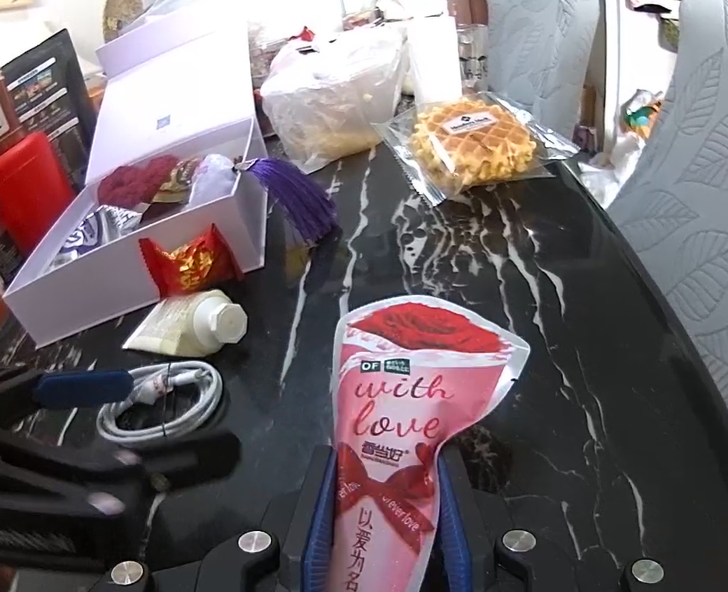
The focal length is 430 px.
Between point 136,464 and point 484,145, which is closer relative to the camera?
point 136,464

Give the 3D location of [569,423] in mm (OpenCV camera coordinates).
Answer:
(86, 52, 161)

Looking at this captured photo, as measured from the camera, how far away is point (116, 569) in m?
0.060

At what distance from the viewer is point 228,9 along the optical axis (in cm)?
49.4

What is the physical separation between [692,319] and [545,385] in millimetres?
327

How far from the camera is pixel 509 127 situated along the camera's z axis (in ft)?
0.951

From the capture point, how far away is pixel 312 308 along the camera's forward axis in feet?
0.824

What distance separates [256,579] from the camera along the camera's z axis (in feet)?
0.217

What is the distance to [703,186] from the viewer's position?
0.371 m

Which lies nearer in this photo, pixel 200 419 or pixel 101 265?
pixel 200 419

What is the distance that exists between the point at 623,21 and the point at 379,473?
2.078m

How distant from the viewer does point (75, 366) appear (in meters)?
0.262

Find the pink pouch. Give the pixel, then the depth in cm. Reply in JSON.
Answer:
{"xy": [396, 420], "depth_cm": 12.0}

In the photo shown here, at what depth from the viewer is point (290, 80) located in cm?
38.1

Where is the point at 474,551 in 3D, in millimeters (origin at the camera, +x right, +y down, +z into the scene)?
(20, 48, 69)

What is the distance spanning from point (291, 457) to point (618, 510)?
0.452 feet

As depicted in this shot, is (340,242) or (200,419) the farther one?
(340,242)

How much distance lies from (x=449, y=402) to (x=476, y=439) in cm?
5.5
